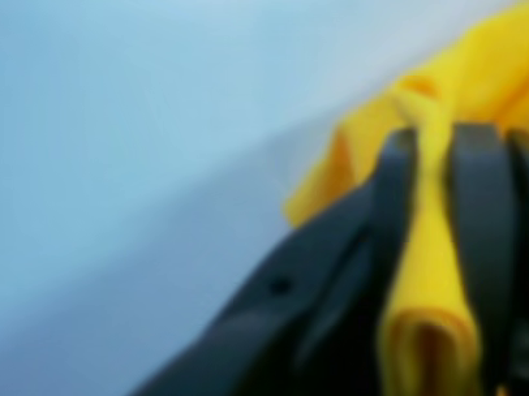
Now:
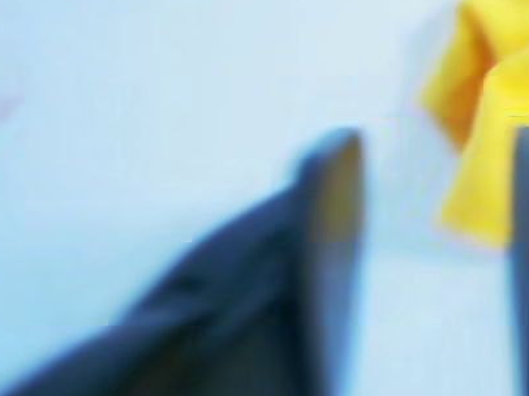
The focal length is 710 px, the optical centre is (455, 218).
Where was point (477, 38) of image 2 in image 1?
moved
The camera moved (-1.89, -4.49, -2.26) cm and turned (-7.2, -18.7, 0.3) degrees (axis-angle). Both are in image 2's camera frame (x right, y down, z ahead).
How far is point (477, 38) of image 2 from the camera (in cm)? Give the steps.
Match in image 1: it moved, so can't triangulate
Depth by eye ≈ 18.4 cm
